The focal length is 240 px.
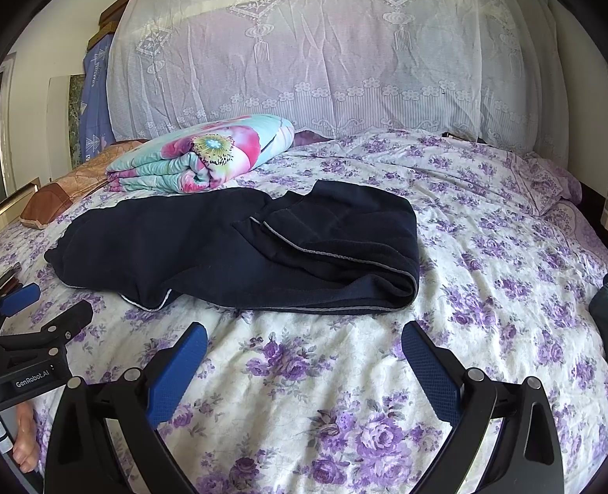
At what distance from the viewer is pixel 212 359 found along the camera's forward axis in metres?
0.148

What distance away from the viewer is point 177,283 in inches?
7.16

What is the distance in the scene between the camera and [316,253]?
0.237 metres

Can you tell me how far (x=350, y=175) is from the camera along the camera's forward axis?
1.827 ft

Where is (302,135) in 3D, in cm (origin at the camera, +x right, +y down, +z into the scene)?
(-0.7, -36.8, 73.2)

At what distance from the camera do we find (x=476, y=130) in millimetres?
507

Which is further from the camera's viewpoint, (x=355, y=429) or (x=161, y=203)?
(x=161, y=203)

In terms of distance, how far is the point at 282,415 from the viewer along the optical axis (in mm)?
115

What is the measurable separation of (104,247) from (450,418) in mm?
336

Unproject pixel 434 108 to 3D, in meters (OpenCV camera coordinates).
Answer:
(0.367, -0.395, 0.522)

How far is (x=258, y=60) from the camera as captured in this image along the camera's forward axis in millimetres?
596

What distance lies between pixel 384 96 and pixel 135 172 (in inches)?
27.62

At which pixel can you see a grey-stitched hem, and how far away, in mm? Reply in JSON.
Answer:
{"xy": [321, 253], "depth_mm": 235}

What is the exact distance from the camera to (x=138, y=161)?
0.442 metres

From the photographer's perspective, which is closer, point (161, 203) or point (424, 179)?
point (161, 203)

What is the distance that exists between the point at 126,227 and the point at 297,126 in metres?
0.632

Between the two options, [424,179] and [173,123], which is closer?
[424,179]

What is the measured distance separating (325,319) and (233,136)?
1.432 feet
